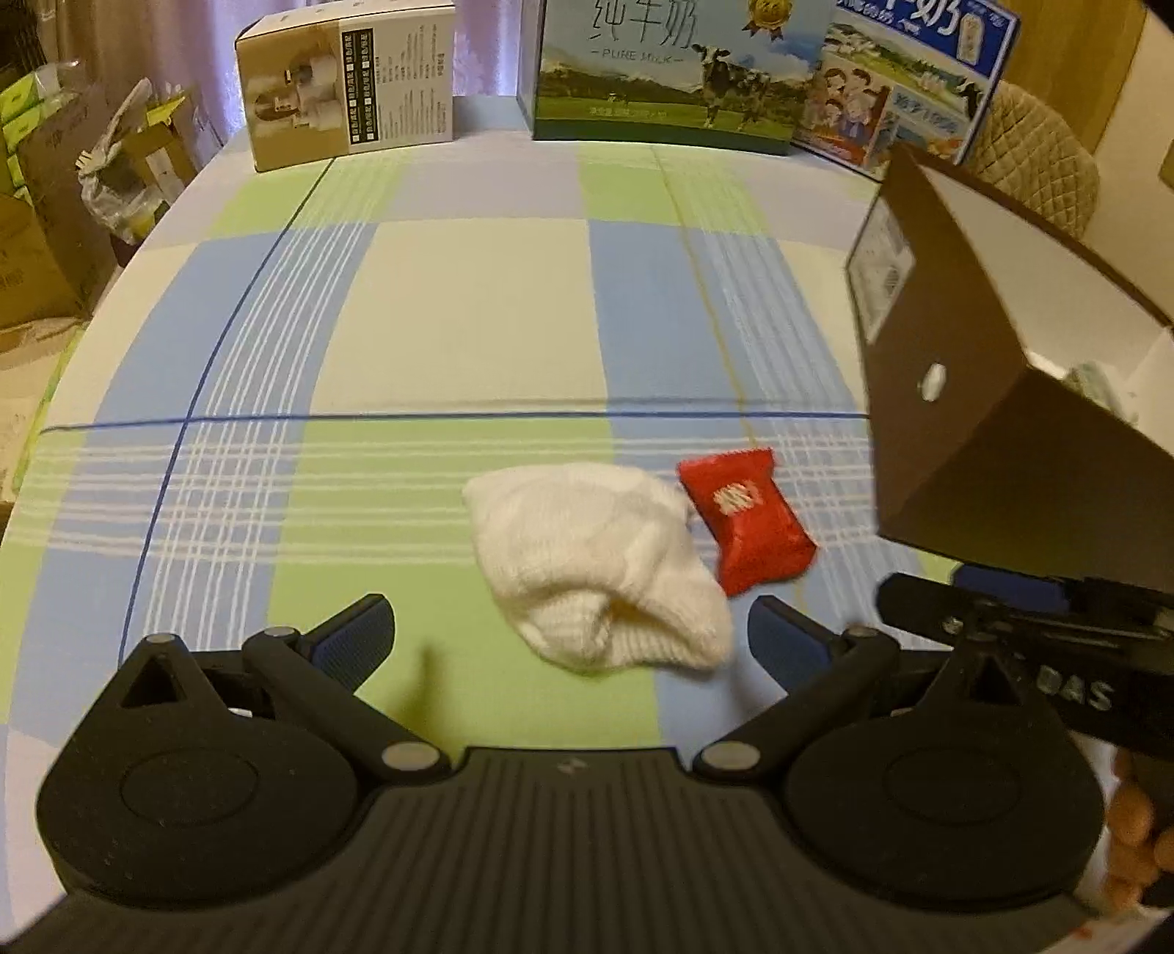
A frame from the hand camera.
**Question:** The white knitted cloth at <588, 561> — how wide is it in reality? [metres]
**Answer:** 0.071m

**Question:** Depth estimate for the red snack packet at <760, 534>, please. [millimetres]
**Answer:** 206mm

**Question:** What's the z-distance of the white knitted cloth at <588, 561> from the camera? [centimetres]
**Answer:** 15.6cm

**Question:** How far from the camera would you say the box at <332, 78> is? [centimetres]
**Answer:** 32.5cm

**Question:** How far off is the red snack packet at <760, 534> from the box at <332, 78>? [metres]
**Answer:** 0.448m

